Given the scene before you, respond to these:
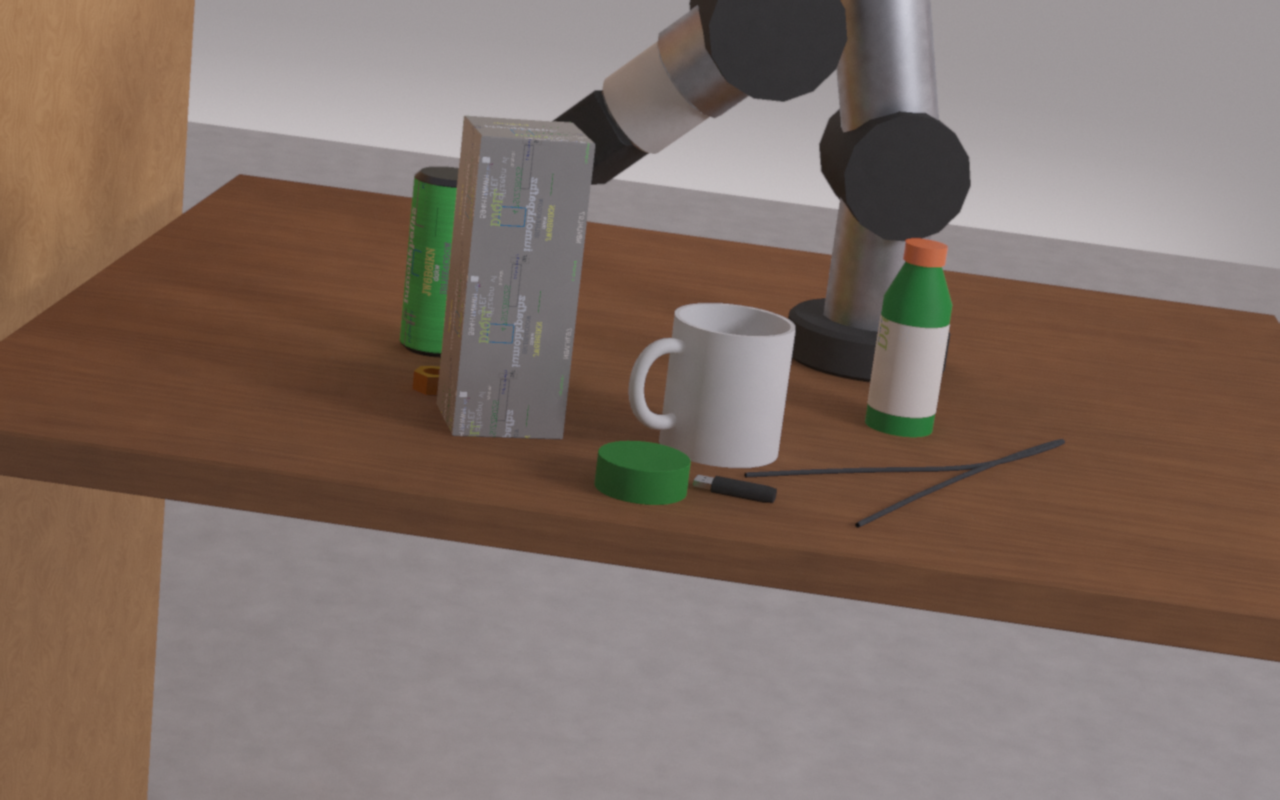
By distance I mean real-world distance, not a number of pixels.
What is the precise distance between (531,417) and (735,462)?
13.9 centimetres

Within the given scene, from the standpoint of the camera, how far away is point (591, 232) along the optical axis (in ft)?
7.177

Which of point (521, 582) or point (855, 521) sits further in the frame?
point (521, 582)

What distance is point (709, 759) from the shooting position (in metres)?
2.937

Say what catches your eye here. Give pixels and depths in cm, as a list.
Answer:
- box (514, 277): 154.4 cm
- cylinder (642, 472): 147.5 cm

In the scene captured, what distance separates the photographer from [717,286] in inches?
80.53

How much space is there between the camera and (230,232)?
79.91 inches

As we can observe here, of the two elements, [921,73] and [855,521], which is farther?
[921,73]

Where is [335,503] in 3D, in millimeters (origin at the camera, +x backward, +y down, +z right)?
(-1465, 64, -189)

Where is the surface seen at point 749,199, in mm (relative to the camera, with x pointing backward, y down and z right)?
(-6213, -528, 288)

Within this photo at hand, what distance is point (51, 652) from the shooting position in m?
2.063

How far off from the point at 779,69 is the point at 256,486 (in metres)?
0.472

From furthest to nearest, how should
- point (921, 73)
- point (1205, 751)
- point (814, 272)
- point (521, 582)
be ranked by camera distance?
1. point (521, 582)
2. point (1205, 751)
3. point (814, 272)
4. point (921, 73)

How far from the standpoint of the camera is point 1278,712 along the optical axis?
329.2 centimetres

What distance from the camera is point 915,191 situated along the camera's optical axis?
177.5cm

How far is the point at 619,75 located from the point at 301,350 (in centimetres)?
30.5

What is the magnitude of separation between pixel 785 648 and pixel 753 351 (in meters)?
1.803

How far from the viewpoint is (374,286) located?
1913mm
